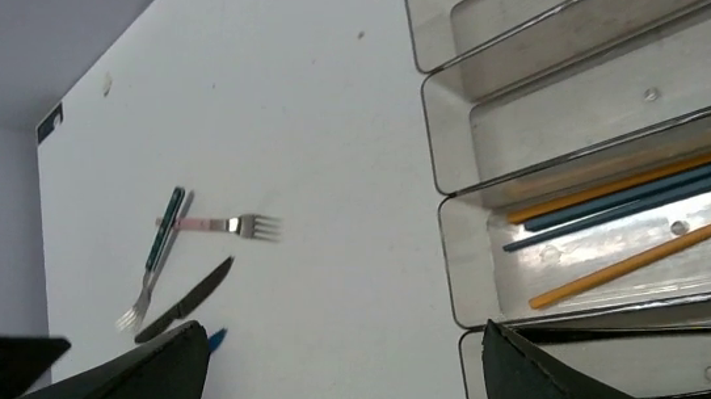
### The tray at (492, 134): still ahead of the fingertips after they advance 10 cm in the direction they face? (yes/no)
Yes

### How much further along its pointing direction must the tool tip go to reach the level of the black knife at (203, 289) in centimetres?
Approx. 25.6 cm

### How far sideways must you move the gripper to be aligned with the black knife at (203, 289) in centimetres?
Left by 17.2 cm

